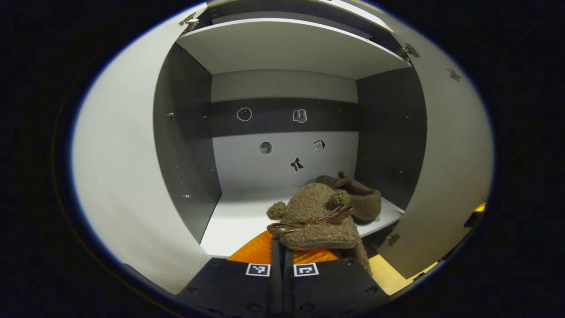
> I want the depth gap: how far behind the spot at pixel (242, 252) is the spot at pixel (240, 150) (cm)?
33.4
> The spot at pixel (370, 136) or the spot at pixel (304, 55): which one is farther away from the camera?
spot at pixel (370, 136)
> Quick one: depth of the spot at pixel (386, 218) (cm)?
25.4
> Depth estimate for the spot at pixel (351, 91), please. Report lengths in cm.
40.8
> The spot at pixel (229, 207) is how far from the camera (cm)?
35.7
